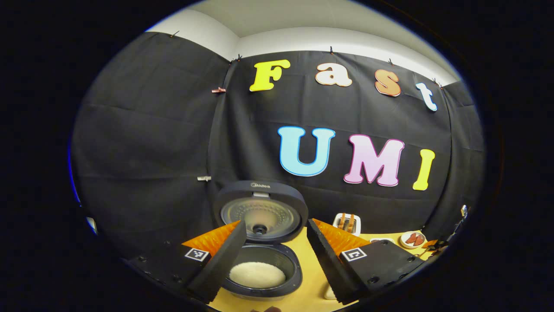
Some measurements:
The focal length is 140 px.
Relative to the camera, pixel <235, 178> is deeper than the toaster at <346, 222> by 0.40 m.
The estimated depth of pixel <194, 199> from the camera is 0.80 m.
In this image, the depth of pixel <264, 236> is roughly 0.34 m.
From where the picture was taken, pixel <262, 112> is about 0.84 m away.
